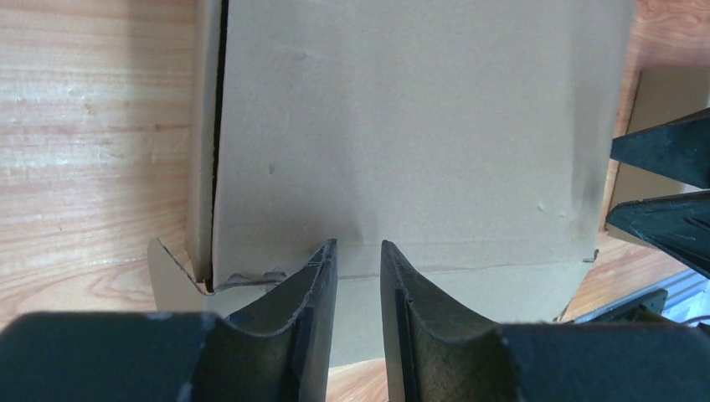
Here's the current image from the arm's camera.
Q: Find the distance between point x=91, y=288 and the camera. Answer in a sentence.
A: From where the picture was taken, point x=91, y=288 is about 18.6 centimetres away.
Q: Find the distance between point x=53, y=135 and the camera. Answer in a sentence.
A: From where the picture was taken, point x=53, y=135 is about 16.1 centimetres away.
Q: Find the distance between point x=647, y=182 and the camera. Answer in a sentence.
A: From where the picture was taken, point x=647, y=182 is about 38.7 centimetres away.
Q: Find the distance between point x=314, y=385 and the camera. Answer in a sentence.
A: From where the picture was taken, point x=314, y=385 is about 8.2 centimetres away.
Q: Find the distance between point x=374, y=215 and the camera. Answer in a sentence.
A: From where the picture was taken, point x=374, y=215 is about 16.7 centimetres away.
